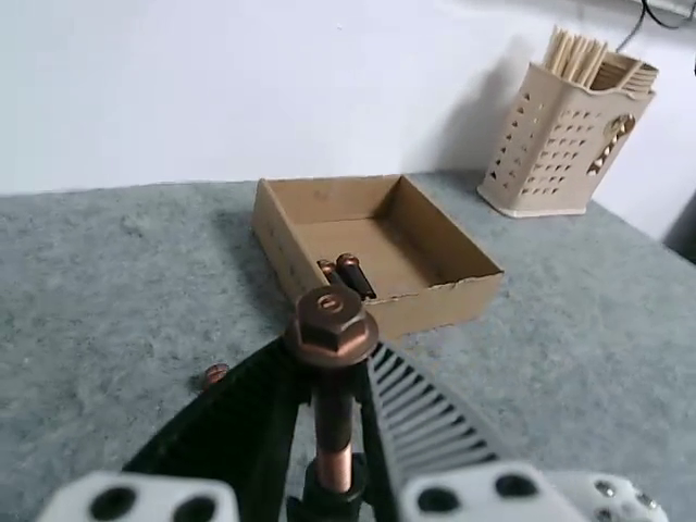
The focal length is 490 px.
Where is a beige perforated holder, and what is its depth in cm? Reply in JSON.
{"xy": [566, 137], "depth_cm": 57.1}
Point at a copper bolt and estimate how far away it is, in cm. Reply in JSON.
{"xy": [332, 325], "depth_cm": 11.2}
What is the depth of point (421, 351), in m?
0.383
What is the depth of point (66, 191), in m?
0.445
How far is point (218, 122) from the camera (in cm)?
47.9
